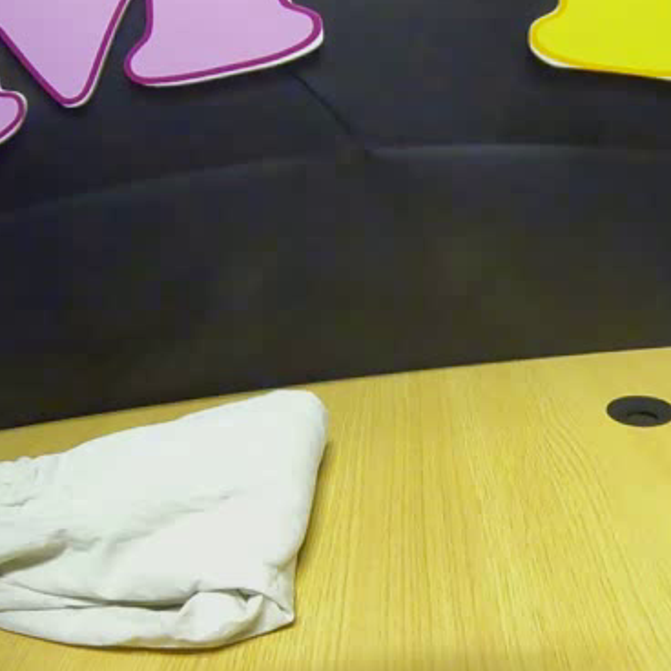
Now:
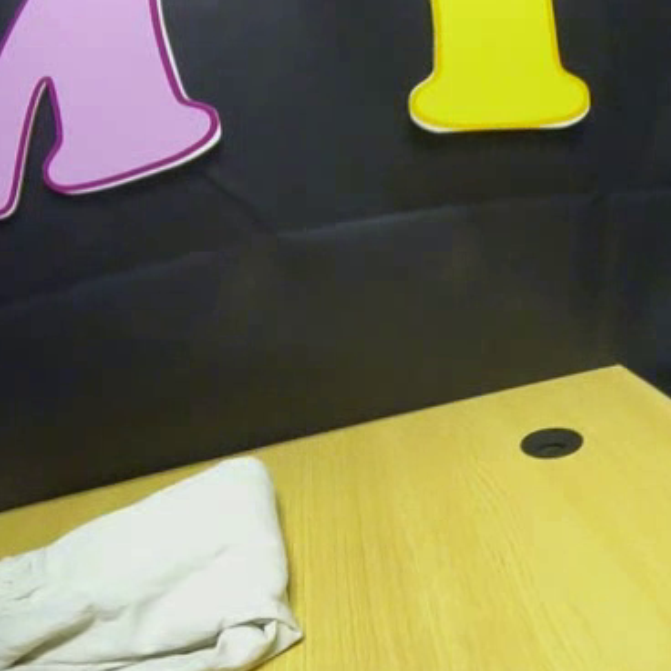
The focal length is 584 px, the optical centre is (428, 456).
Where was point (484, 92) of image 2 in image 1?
[609, 34]
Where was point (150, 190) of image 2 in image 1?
[238, 90]
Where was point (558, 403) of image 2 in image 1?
[648, 373]
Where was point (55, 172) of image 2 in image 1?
[138, 64]
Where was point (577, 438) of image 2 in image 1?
[668, 409]
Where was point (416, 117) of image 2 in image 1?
[535, 48]
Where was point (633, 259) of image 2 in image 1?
out of view
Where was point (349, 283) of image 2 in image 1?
[441, 213]
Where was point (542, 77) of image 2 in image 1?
[670, 30]
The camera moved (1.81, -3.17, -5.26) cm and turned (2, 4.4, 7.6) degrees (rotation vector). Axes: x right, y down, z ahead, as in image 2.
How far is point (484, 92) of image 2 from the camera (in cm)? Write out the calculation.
Match in image 1: (609, 34)
Lens distortion: too large to triangulate
Depth ≈ 40.2 cm
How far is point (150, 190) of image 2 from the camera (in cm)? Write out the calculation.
Match in image 1: (238, 90)
Lens distortion: too large to triangulate
Depth ≈ 38.9 cm
